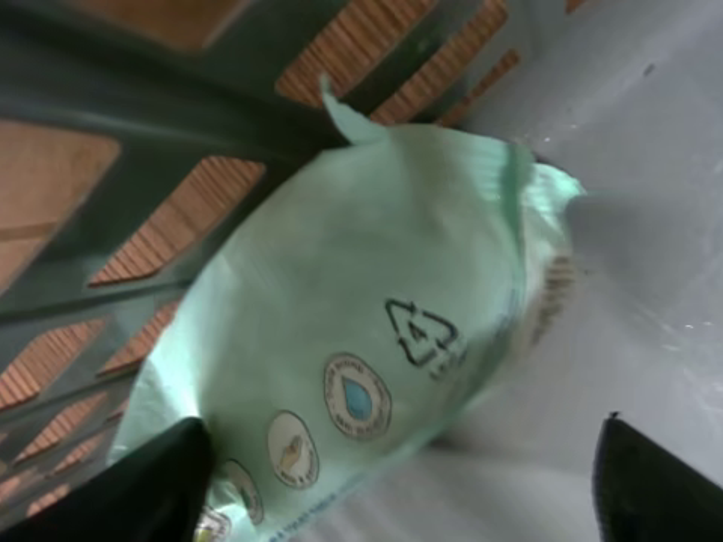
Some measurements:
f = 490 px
Report the horizontal and vertical correction that brings the gripper in line with the pale green packet. Give it in mm. Leave out the unit. Use signs: + is right and up.
=> -5, +30
What's the z-distance of the pale green packet from the camera? Give it in mm. Leave out the unit.
=> 84
